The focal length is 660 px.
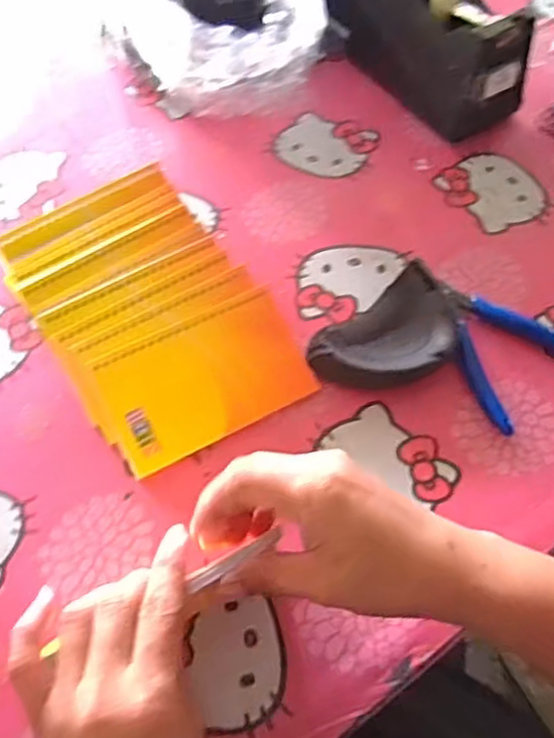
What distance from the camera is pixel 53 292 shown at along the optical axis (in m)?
0.43

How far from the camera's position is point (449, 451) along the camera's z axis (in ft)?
1.39

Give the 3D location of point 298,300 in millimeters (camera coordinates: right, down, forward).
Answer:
(14, -51, 478)

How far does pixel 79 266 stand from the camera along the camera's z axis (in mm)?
437

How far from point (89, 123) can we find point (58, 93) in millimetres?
72

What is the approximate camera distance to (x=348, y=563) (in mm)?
284

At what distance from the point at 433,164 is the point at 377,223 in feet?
0.26

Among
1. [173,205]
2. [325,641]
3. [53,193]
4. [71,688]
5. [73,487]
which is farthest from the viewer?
[53,193]

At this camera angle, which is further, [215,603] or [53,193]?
[53,193]

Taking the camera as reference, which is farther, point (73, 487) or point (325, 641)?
point (73, 487)

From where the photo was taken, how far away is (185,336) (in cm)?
42.7

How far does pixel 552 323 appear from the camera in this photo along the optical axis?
0.47 metres

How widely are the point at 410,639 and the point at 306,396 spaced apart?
15.6 cm

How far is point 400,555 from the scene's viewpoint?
0.922 ft

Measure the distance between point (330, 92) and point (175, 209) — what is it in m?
0.22

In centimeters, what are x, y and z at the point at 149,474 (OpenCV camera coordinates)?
(-8.1, 6.5, 41.0)

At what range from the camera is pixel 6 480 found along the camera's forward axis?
0.41 m

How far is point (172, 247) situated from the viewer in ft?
1.47

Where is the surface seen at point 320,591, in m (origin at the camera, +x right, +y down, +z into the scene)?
(0.018, 0.095, 0.287)

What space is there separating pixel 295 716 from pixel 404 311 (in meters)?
0.25

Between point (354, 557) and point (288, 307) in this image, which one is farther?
point (288, 307)

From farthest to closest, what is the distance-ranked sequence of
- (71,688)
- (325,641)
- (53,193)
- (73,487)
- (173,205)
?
(53,193) → (173,205) → (73,487) → (325,641) → (71,688)

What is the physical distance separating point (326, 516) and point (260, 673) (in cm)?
13.0
